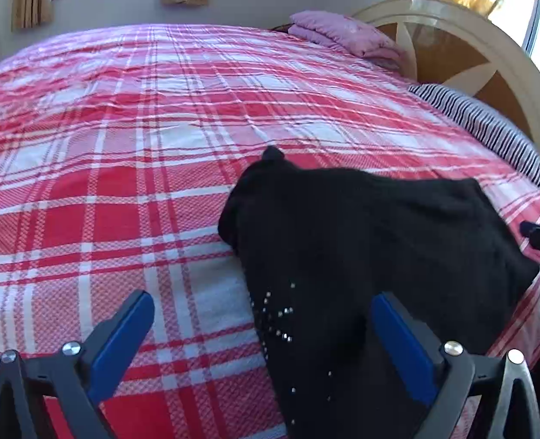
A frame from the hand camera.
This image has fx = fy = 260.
In terms of distance to the camera, which is greater: the spot at pixel <376, 217> or the folded pink blanket? If it isn't there, say "unknown".
Answer:
The folded pink blanket
Which object has the greater depth, the spot at pixel <286, 34> or the spot at pixel <110, 15>?
Answer:
The spot at pixel <110, 15>
In this image, which is closer: the spot at pixel <169, 77> or the spot at pixel <134, 312>?
Answer:
The spot at pixel <134, 312>
